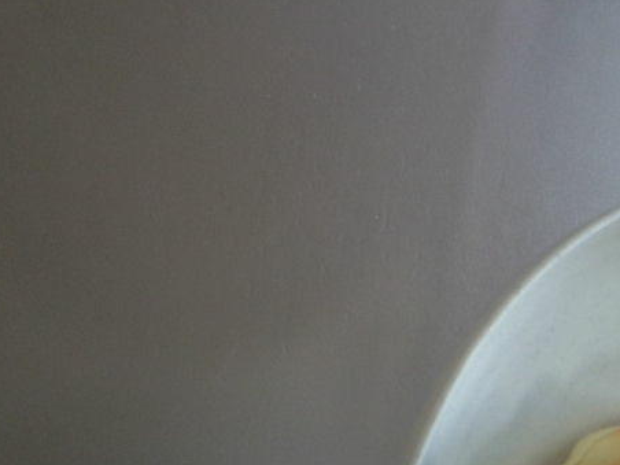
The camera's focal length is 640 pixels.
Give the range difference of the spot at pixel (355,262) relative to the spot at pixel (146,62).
Approximately 1.9 in.

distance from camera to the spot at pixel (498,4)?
Approximately 14.7 in.

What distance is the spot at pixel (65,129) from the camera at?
Approximately 11.9 in.

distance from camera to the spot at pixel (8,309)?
Approximately 11.9 in.

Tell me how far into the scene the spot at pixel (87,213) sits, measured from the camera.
Approximately 12.2 in.

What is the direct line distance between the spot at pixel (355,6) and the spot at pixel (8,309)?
Approximately 9.1 in.

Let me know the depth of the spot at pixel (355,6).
Approximately 13.5 in.

